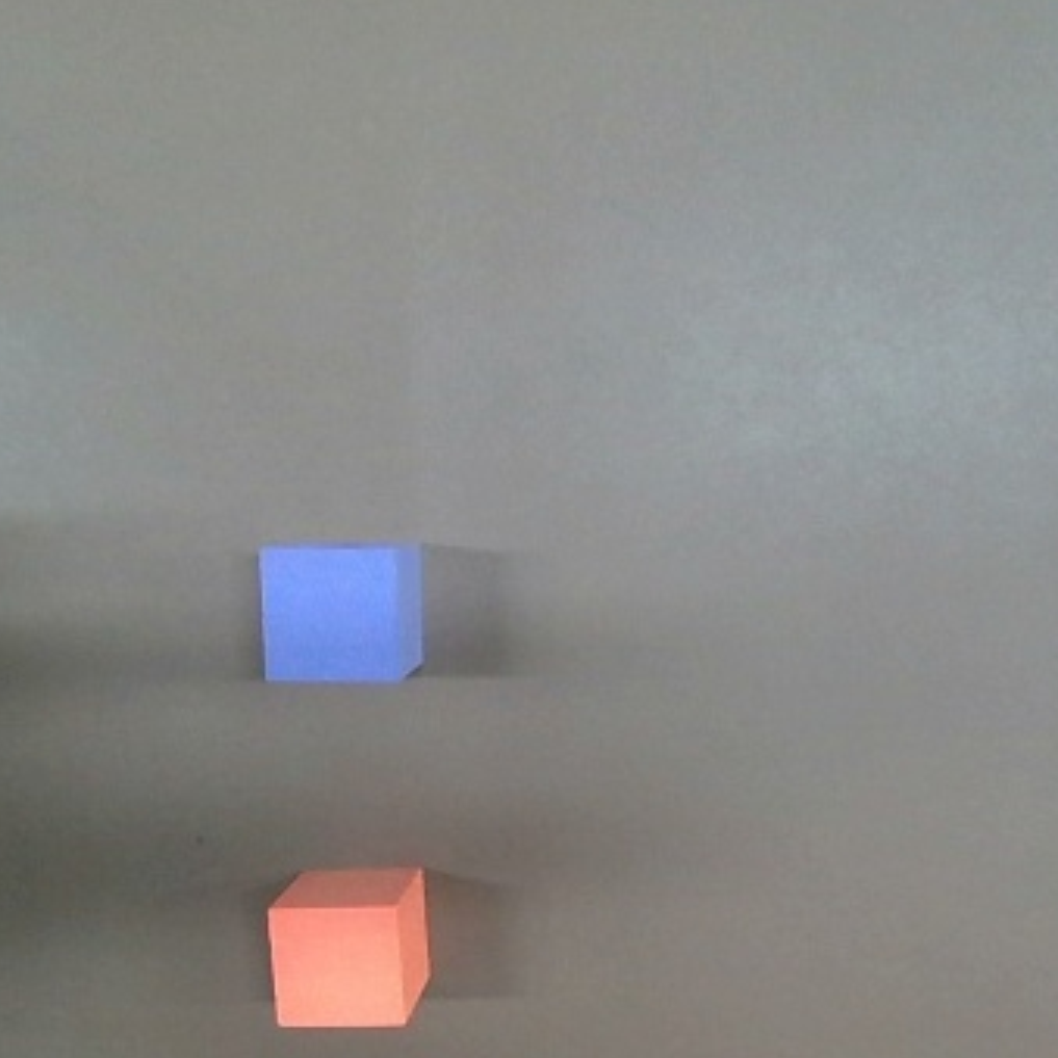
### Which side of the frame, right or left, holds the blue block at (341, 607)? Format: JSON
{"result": "left"}

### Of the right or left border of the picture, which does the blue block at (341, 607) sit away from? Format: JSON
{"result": "right"}

